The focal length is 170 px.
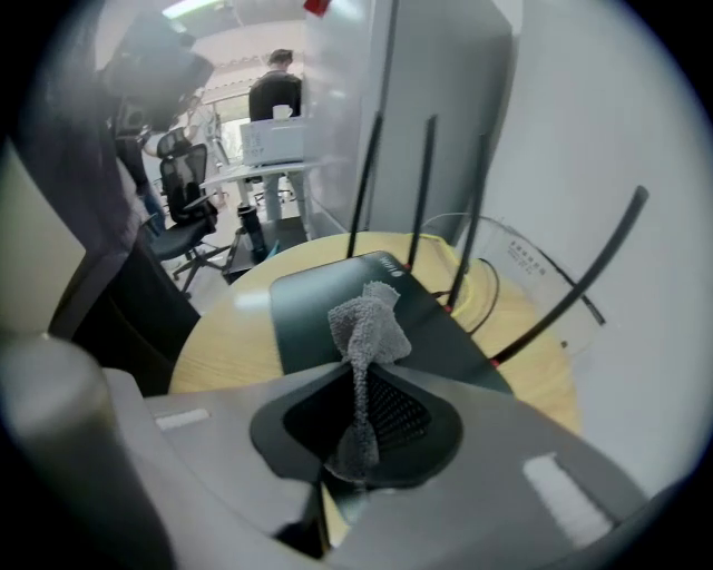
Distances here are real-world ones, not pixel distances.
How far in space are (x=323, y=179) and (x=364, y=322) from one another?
534mm

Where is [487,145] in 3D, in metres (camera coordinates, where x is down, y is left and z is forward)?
(-0.122, -0.115, 0.103)

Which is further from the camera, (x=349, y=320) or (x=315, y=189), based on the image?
(x=315, y=189)

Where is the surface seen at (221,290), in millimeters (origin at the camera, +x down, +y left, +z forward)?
(68, 1141, 1172)

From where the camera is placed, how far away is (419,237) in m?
0.211

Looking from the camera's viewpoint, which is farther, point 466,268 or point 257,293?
point 257,293

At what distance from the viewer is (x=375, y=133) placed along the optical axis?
14.5 cm

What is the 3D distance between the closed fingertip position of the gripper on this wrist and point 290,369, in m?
0.056

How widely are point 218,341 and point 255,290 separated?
0.093 metres

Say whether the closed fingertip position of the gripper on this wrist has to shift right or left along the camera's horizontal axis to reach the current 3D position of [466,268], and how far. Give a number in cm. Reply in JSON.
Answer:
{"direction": "right", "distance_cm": 12.3}

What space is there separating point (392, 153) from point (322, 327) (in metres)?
0.397

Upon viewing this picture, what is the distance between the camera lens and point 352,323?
119 millimetres

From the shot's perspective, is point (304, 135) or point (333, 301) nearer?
point (333, 301)

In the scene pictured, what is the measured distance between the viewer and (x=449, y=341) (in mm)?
150

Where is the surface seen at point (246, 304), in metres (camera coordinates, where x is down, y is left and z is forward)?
(0.033, 0.162, 0.217)

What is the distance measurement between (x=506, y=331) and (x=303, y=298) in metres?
0.300

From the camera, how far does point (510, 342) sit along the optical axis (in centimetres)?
19.5

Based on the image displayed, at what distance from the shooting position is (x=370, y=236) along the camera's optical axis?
36.1cm

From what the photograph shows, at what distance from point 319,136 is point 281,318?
576 mm

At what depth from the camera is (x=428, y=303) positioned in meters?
0.182

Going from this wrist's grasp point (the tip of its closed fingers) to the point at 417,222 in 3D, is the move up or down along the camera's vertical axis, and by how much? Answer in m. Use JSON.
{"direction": "up", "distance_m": 0.129}

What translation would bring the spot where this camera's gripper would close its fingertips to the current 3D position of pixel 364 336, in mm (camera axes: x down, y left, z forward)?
(-17, -11, 2)

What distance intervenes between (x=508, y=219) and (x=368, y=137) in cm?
36.0

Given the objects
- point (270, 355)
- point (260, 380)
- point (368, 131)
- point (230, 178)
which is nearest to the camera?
point (260, 380)

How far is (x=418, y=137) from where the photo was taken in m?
0.320

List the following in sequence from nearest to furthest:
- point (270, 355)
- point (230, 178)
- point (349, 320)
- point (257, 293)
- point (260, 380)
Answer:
point (349, 320), point (260, 380), point (270, 355), point (257, 293), point (230, 178)

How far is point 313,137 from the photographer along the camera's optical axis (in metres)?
0.475
